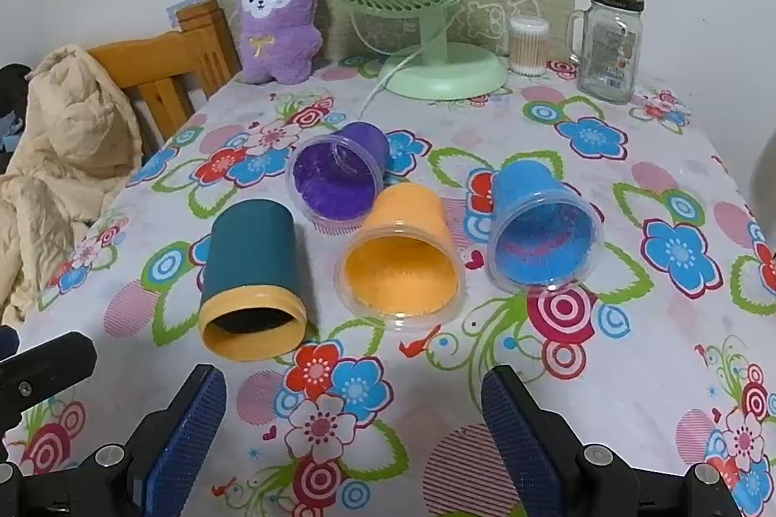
Find which of the purple cup at [335, 172] and the purple plush toy lies farther from the camera. Format: JSON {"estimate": "purple plush toy"}
Tell me how wide the small cup at [256, 329] is. Report lengths in cm. Format: JSON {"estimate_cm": 6.0}
Give the depth of the small cup at [256, 329] relative to the camera. Report lengths in cm. Format: JSON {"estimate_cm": 27.3}
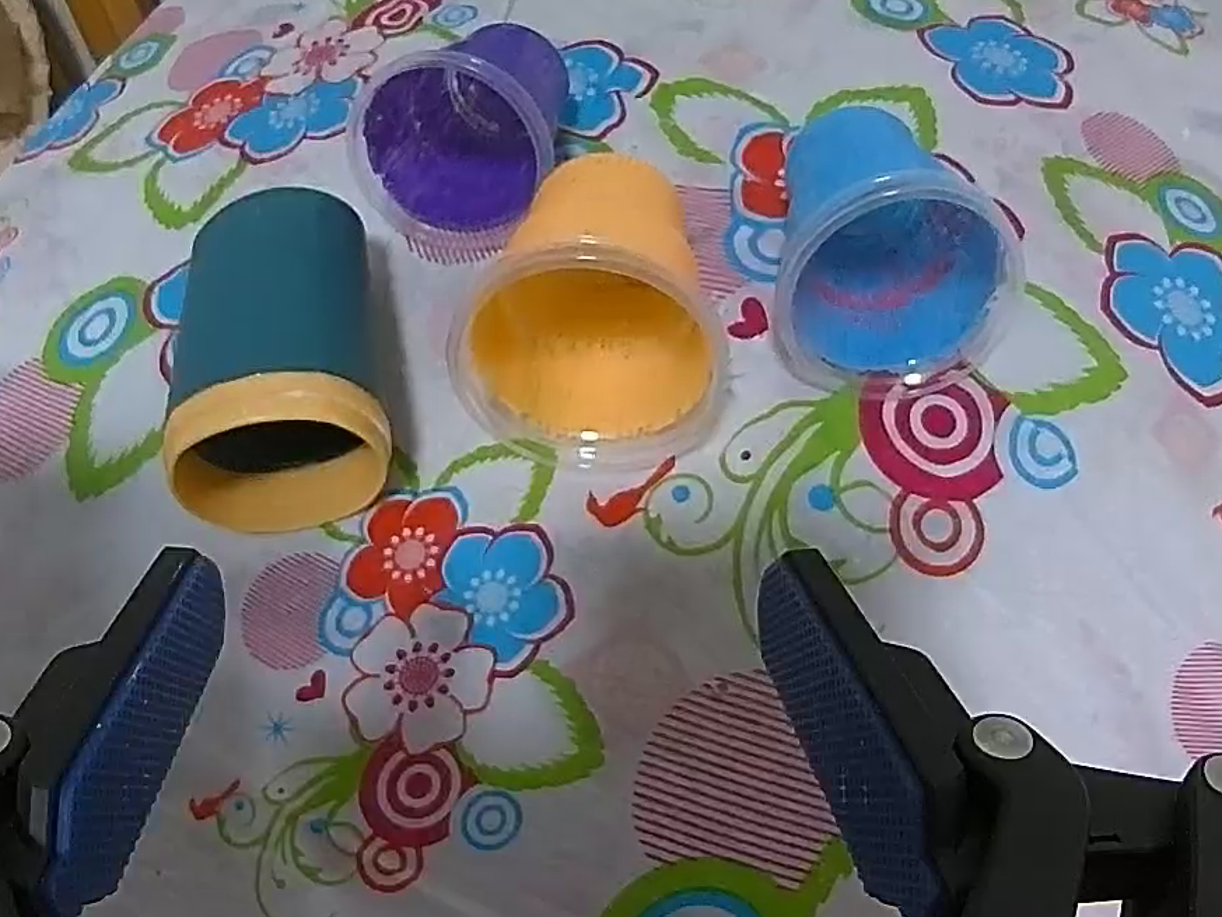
Find which of the small cup at [251, 347] and the small container at [896, 279] lies farther from the camera. Format: JSON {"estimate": "small container"}
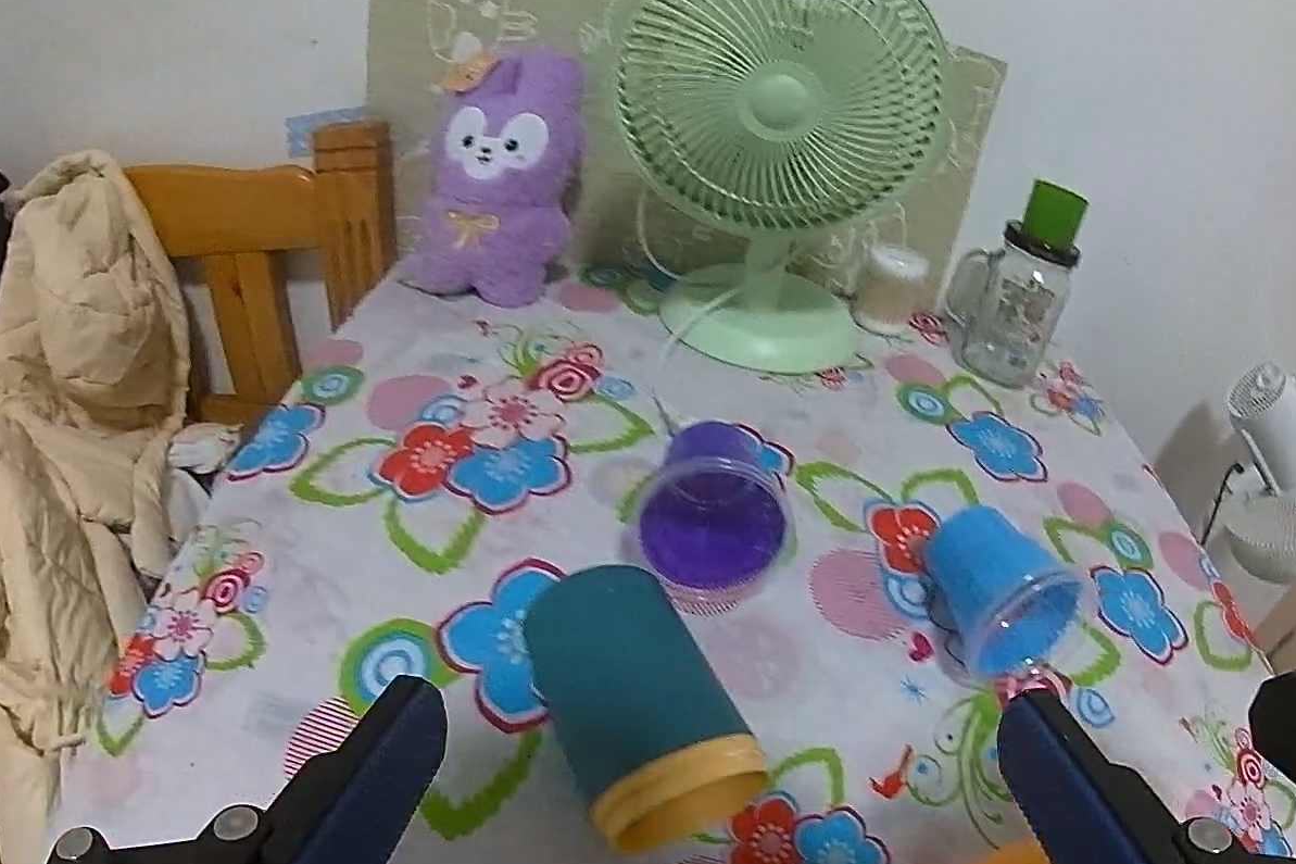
Find which of the green desk fan and the purple plush toy lies farther from the camera. Format: JSON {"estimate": "purple plush toy"}
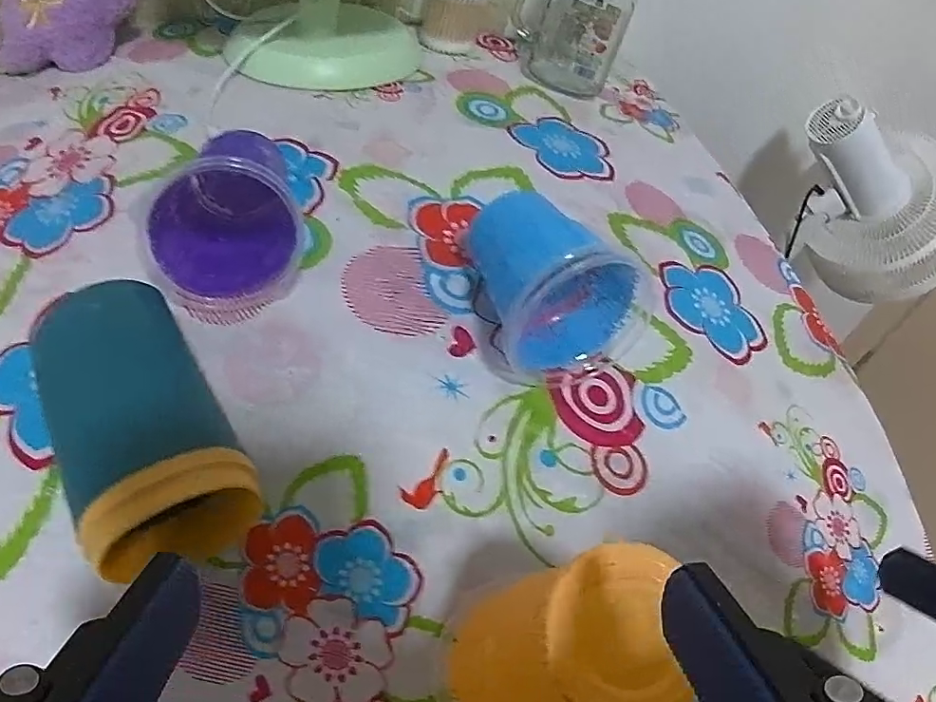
Find which of the blue cup at [516, 256] and the white fan lies farther from the camera. Format: JSON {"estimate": "white fan"}
